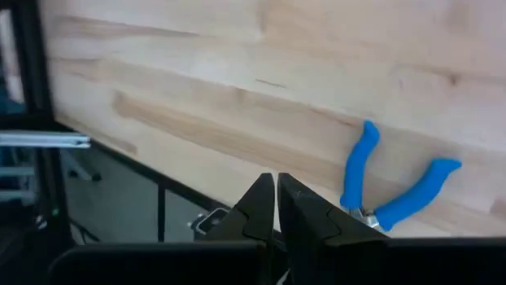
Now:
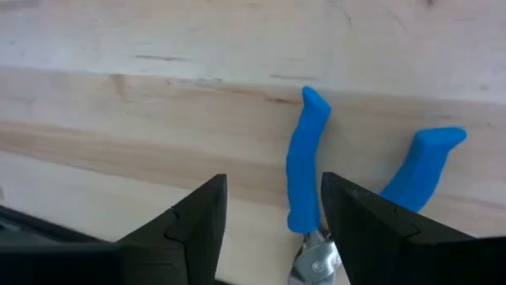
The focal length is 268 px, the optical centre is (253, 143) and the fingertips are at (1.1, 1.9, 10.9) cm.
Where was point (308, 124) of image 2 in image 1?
[364, 145]
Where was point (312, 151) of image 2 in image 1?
[364, 161]
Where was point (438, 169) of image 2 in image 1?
[441, 184]
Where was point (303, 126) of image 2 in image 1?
[360, 145]
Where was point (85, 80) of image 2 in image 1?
[216, 88]
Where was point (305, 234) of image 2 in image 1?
[350, 209]
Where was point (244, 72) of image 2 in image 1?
[326, 102]
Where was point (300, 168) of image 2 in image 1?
[355, 170]
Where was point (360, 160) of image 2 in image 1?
[394, 169]
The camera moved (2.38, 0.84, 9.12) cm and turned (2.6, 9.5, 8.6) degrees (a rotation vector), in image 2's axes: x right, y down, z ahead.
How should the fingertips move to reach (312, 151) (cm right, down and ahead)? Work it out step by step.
Same point in image 1: (364, 161)
Lens distortion: small
Without the rotation = (364, 161) rotated by (-2.6, -9.5, -8.6) degrees = (317, 159)
Disparity in y = 159 - 151 = 8 px, too small to triangulate
Depth ≈ 13.3 cm
Right of the camera = (x - centre x) * depth / focal length = (312 - 253) * 13.3 / 268 = 2.9 cm
Down from the camera = (y - centre y) * depth / focal length = (151 - 143) * 13.3 / 268 = 0.4 cm
Offset = (right, down, depth) - fingertips = (2.9, 0.4, 13.3) - (1.1, 1.9, 10.9) = (1.8, -1.5, 2.4) cm
Between the fingers? no
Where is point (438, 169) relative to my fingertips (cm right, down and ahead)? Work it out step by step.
Same point in image 1: (441, 184)
Lens distortion: small
Without the rotation = (441, 184) rotated by (-2.6, -9.5, -8.6) degrees = (386, 169)
Disparity in x = 386 - 438 = -52 px
Pixels from centre = 386 - 253 = 133 px
Depth = (focal length * move right - pixels from centre * move ahead) / disparity = (268 * 2.38 - 133 * 9.12) / (-52) = (637.84 - 1212.96) / (-52) = -575.12 / (-52) = 11.1 cm
Right of the camera = (x - centre x) * depth / focal length = (438 - 253) * 11.1 / 268 = 7.7 cm
Down from the camera = (y - centre y) * depth / focal length = (169 - 143) * 11.1 / 268 = 1.1 cm
Offset = (right, down, depth) - fingertips = (7.7, 1.1, 11.1) - (1.1, 1.9, 10.9) = (6.6, -0.8, 0.2) cm
Between the fingers? no
